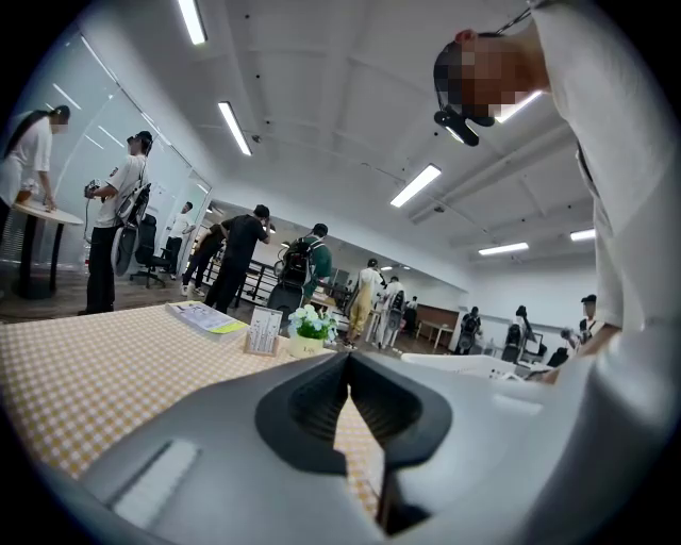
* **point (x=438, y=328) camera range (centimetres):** 436.0
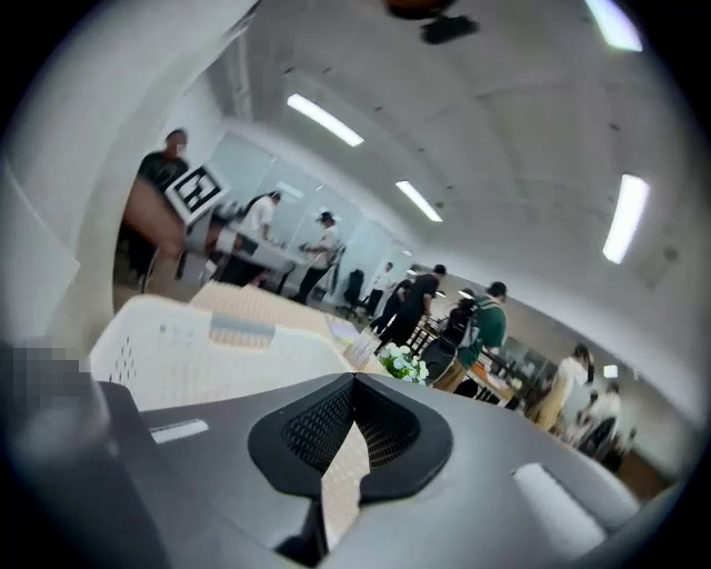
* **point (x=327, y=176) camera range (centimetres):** 294.5
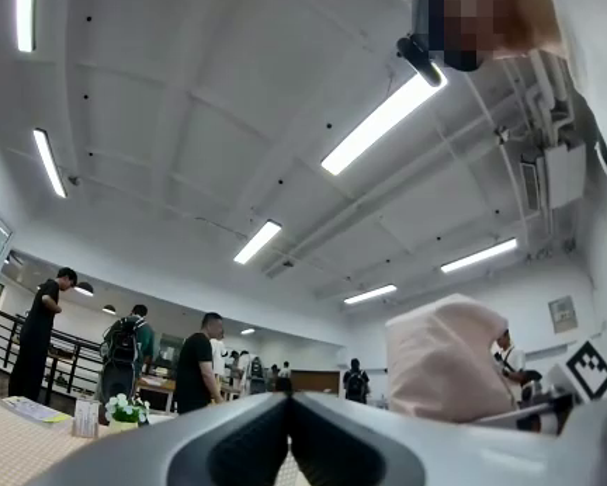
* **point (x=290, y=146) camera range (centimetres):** 249.4
